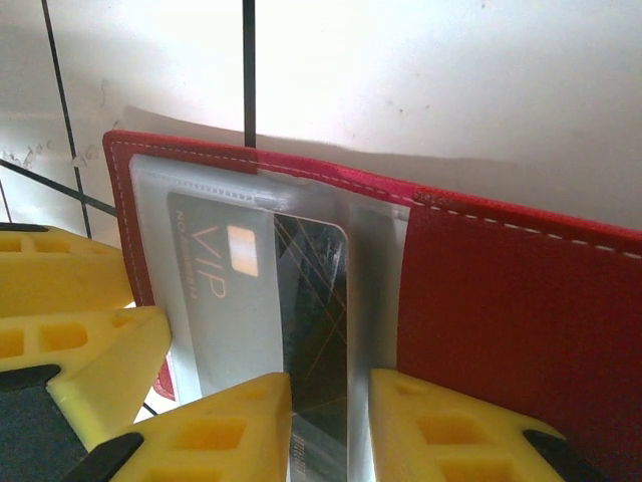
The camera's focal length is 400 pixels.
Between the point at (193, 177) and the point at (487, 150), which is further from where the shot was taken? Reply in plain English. Comparing the point at (193, 177) and the point at (487, 150), the more distant object is the point at (193, 177).
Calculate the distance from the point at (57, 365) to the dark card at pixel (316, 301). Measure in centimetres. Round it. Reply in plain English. Taking depth into account, the point at (57, 365) and the dark card at pixel (316, 301) are 6 centimeters apart.
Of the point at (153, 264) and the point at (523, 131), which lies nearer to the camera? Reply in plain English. Between the point at (153, 264) and the point at (523, 131), the one more in the foreground is the point at (523, 131).
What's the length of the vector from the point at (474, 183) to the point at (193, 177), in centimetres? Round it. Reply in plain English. The distance of the point at (474, 183) from the point at (193, 177) is about 6 centimeters.
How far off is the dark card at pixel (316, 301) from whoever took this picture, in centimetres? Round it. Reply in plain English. The dark card at pixel (316, 301) lies at roughly 9 centimeters from the camera.
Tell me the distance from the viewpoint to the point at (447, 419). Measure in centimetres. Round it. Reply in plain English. The point at (447, 419) appears at a camera distance of 7 centimeters.
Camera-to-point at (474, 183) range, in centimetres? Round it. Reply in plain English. The point at (474, 183) is at a depth of 7 centimeters.
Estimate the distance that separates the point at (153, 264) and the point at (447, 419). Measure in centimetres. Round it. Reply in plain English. The distance separating the point at (153, 264) and the point at (447, 419) is roughly 9 centimeters.
